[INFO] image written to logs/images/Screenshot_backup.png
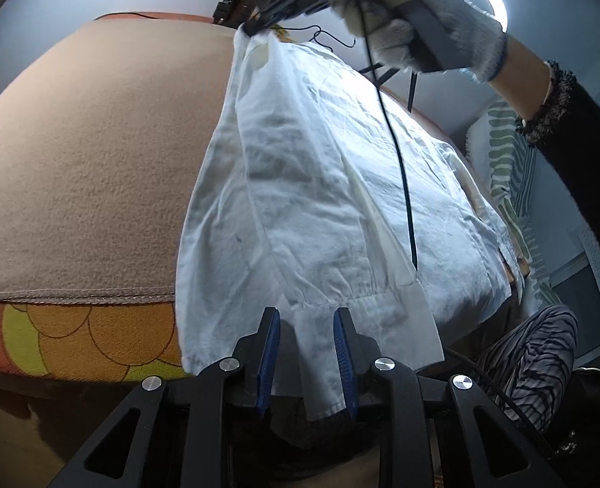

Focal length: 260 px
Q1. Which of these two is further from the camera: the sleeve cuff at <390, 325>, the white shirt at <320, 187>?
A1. The white shirt lies farther out.

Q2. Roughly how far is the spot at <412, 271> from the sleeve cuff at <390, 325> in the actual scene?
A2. 39 mm

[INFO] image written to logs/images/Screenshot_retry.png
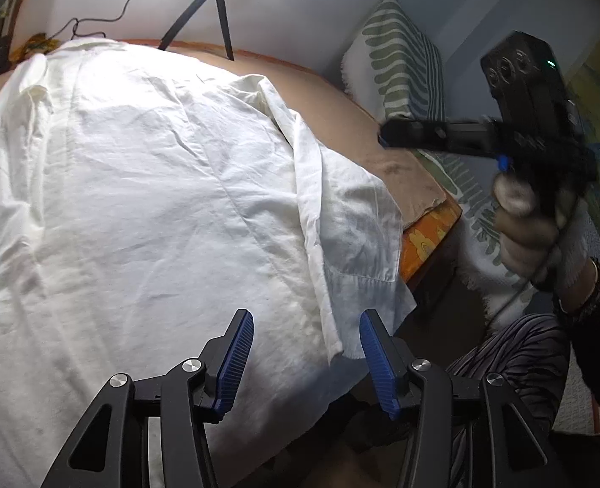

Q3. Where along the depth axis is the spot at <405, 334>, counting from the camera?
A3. Depth: 680 mm.

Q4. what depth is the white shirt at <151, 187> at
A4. It's roughly 145 mm from the lens.

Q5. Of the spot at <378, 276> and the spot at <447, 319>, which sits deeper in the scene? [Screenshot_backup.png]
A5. The spot at <447, 319>.

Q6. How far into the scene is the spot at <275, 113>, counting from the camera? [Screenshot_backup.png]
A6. Somewhere near 188 mm.

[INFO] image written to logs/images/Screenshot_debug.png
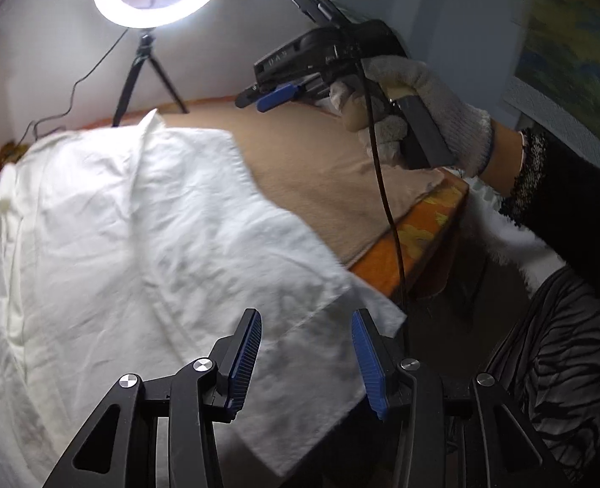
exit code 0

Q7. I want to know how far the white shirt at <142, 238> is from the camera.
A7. Roughly 172 mm.

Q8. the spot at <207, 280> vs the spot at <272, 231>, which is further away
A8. The spot at <272, 231> is further.

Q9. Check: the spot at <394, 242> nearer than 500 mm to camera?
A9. yep

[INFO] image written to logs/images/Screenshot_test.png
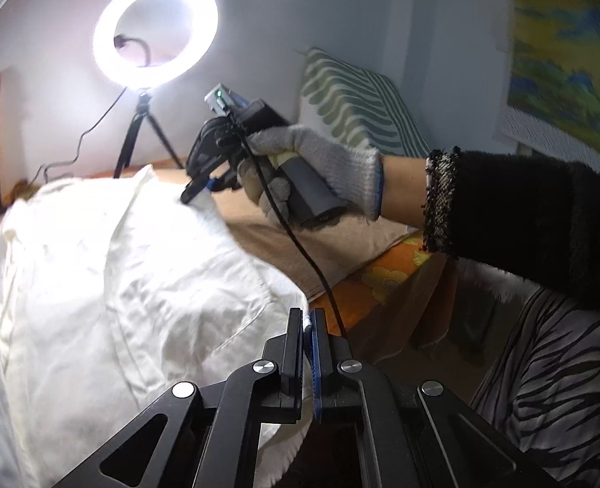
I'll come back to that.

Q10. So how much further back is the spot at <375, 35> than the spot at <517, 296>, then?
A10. Close to 439 mm.

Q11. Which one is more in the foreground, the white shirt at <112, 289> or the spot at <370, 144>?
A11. Pretty sure it's the white shirt at <112, 289>.

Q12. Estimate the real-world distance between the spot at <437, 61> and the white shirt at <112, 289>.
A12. roughly 1522 mm

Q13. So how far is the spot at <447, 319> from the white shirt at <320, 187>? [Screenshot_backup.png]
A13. Looks like 165 mm.

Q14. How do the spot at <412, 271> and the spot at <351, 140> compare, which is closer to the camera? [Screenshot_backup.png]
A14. It looks like the spot at <412, 271> is nearer.

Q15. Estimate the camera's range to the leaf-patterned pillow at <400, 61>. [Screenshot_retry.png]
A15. The leaf-patterned pillow at <400, 61> sits about 593 mm away.

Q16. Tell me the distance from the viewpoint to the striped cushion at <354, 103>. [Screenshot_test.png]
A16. The depth is 714 mm.

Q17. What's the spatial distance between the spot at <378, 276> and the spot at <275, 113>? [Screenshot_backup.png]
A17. It comes to 144 mm.

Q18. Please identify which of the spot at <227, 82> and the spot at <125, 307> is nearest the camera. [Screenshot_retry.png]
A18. That would be the spot at <125, 307>.

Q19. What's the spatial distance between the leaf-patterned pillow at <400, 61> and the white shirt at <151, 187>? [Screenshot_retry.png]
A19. About 779 mm.

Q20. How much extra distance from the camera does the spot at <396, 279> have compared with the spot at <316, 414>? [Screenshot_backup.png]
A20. The gap is 51 mm.

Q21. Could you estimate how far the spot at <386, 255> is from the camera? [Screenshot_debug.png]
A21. Somewhere near 224 mm.

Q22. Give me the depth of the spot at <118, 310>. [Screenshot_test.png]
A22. About 149 mm.

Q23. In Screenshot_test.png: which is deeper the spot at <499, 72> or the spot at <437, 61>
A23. The spot at <437, 61> is deeper.

